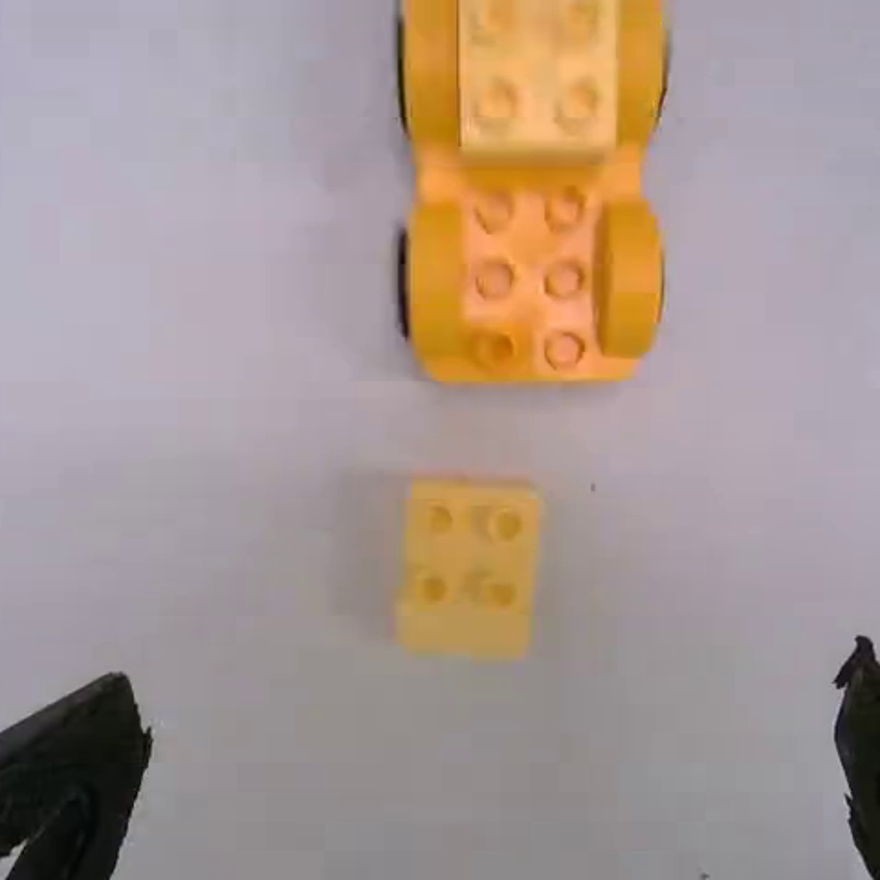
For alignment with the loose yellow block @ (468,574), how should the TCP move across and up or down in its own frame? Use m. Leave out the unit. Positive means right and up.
[-0.005, -0.035]
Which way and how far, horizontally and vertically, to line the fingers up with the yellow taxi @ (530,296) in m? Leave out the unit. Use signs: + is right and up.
[0.010, 0.030]
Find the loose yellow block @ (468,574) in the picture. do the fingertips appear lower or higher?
lower
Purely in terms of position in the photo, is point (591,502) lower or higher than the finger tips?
higher
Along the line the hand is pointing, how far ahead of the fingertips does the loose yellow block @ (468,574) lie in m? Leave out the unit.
0.077
